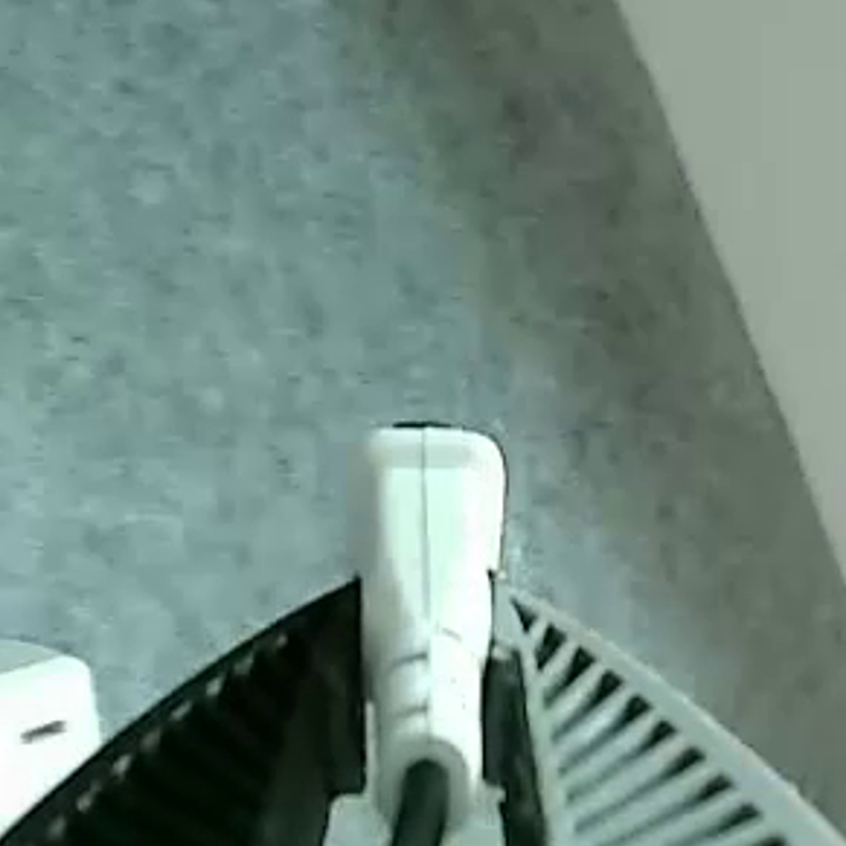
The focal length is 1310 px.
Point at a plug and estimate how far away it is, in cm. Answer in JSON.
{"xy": [414, 690], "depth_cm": 11.2}
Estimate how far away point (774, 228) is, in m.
0.376
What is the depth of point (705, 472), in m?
0.394
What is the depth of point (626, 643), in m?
0.350
